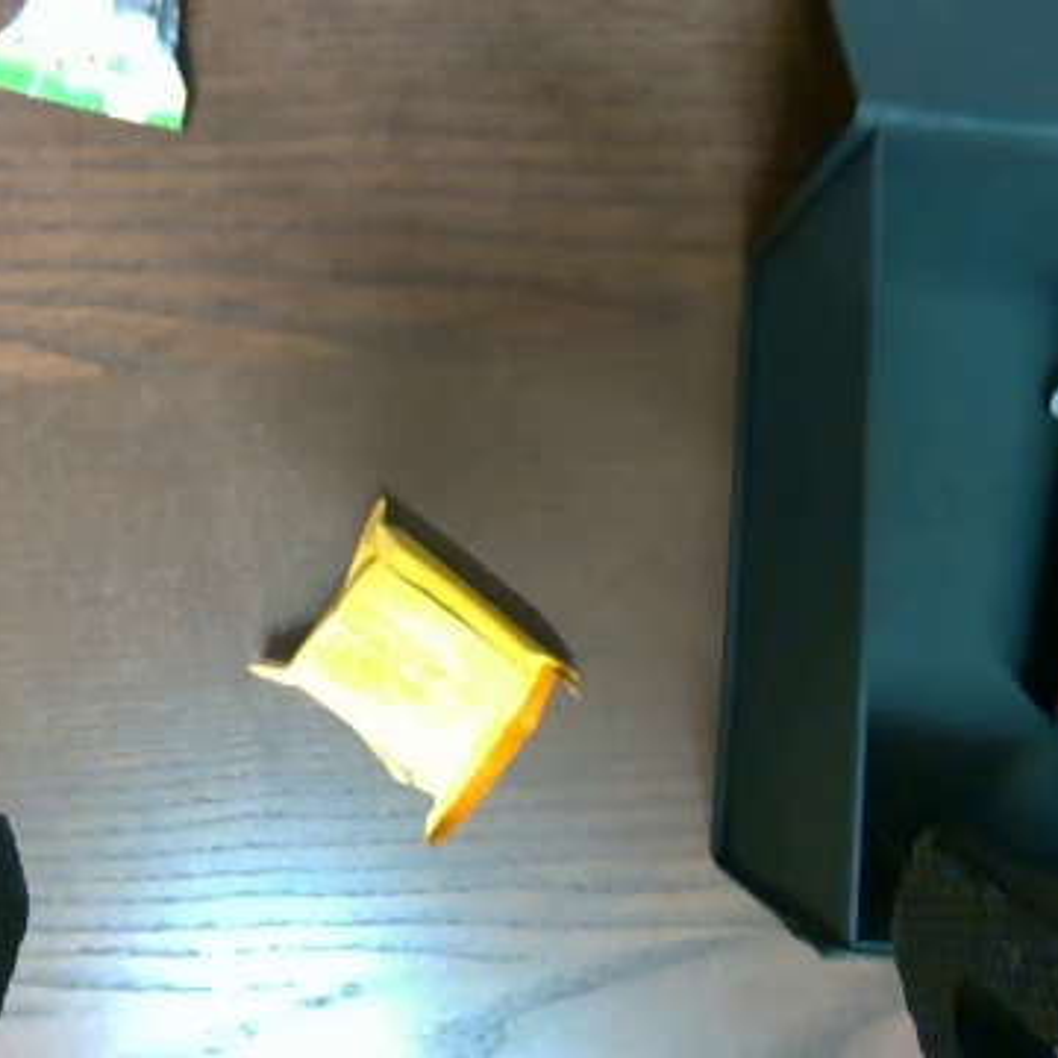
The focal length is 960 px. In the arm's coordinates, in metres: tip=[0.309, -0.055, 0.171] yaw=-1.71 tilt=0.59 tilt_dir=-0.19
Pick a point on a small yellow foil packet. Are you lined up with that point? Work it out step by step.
Small yellow foil packet: pixel (418, 662)
Where the gripper would land: (427, 741)
Gap right in the picture ≈ -0.003 m
Gap up in the picture ≈ 0.021 m
Picture right, in the arm's axes = (cos(yaw), sin(yaw)) = (cos(-1.71), sin(-1.71)) = (-0.139, -0.990)
Picture up, in the arm's axes = (-sin(yaw), cos(yaw)) = (0.990, -0.139)
Move = gap right × picture right + gap up × picture up = -0.003 × (-0.139, -0.990) + 0.021 × (0.990, -0.139) = (0.021, 0.000) m
Goal = tip + move = (0.309, -0.055) + (0.021, 0.000) = (0.330, -0.055) m
Distance to move = √(0.021² + 0.000²) = 0.021 m
Lined up (within 0.02 m)? 0.021 ≥ 0.02, so no
